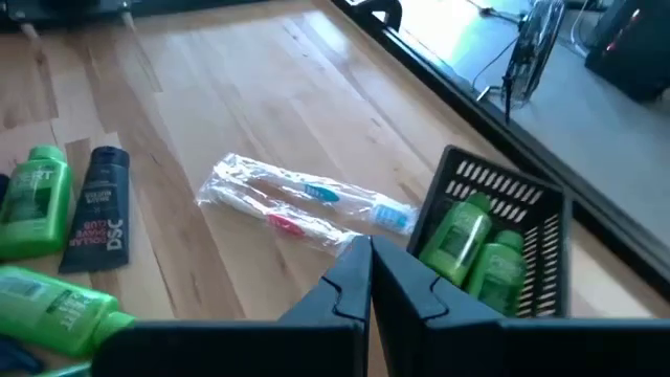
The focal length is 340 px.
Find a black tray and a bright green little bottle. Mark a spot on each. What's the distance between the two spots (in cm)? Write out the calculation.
Black tray: pixel (531, 205), depth ~ 30.4 cm
Bright green little bottle: pixel (447, 254), depth ~ 26.7 cm
Offset in the image plane ~ 9.5 cm
Depth offset = 30.4 - 26.7 = 3.7 cm
Distance = sqrt(offset in the image plane**2 + depth offset**2) = sqrt(9.5**2 + 3.7**2) = 10.2 cm
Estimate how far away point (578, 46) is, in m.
2.531
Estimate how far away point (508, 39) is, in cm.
245.6
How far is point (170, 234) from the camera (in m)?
0.274
